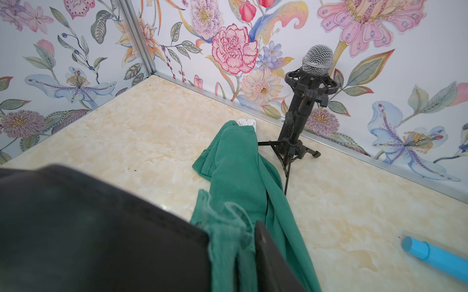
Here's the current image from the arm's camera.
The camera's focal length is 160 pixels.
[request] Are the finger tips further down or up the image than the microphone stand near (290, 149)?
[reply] In the image, the finger tips appear further down.
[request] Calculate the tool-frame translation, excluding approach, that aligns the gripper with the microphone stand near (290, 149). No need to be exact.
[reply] It's 123 millimetres to the right and 77 millimetres down.
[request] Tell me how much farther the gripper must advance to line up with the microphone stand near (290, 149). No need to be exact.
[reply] Something like 229 millimetres.
